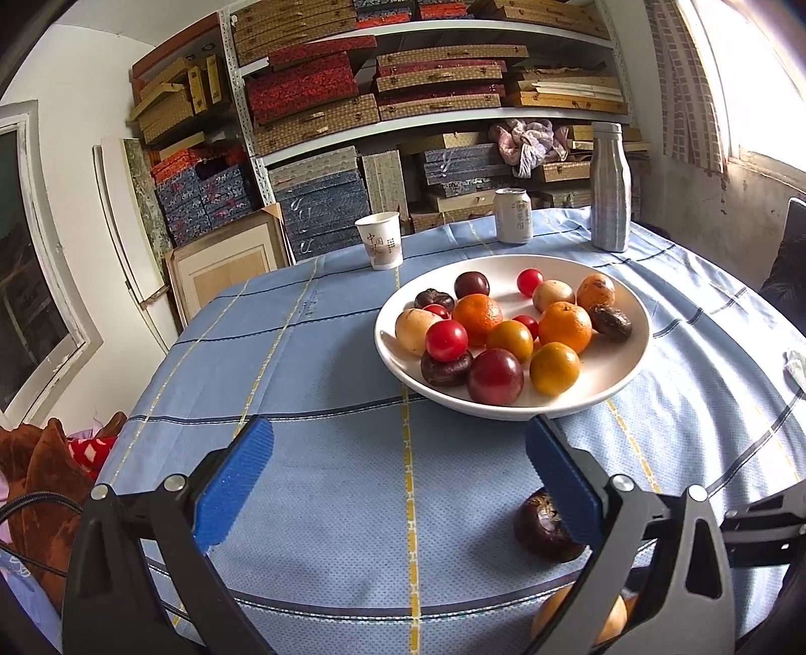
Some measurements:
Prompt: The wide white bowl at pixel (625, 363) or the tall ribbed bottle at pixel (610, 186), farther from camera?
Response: That's the tall ribbed bottle.

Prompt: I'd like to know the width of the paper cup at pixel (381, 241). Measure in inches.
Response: Looks like 2.5 in.

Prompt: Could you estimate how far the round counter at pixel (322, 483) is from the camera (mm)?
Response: That's 194 mm.

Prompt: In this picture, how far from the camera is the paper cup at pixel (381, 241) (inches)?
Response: It's roughly 18.5 in from the lens.

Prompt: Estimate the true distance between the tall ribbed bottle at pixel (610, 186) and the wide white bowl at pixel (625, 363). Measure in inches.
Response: I'd say 13.0 in.

